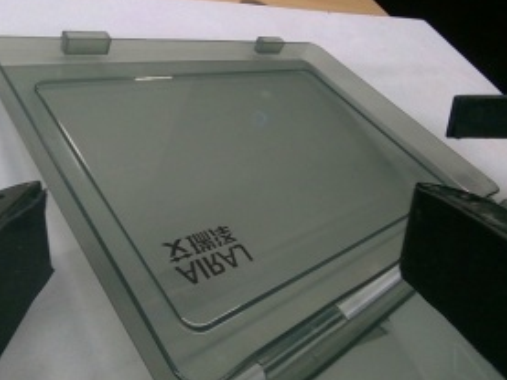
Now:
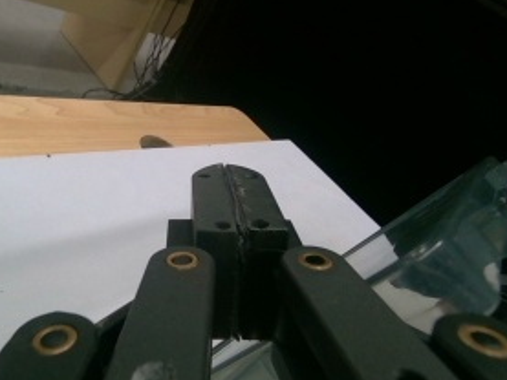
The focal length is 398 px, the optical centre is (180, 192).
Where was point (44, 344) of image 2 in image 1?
on the gripper
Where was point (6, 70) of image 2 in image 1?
out of view
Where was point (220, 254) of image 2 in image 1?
on the gripper
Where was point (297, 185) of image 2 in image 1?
[438, 72]
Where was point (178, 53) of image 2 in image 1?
out of view
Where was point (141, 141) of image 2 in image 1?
[240, 4]
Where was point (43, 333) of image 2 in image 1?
on the gripper
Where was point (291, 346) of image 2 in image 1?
on the gripper
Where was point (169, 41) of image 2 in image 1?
out of view
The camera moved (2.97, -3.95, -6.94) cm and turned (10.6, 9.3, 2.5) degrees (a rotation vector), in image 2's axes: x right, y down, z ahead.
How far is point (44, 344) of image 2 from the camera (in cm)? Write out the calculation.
Same point in image 1: it moves with the camera, so can't triangulate
Depth by eye ≈ 5.8 cm
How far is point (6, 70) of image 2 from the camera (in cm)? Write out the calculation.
Same point in image 1: out of view, so can't triangulate
Depth by eye ≈ 159.3 cm
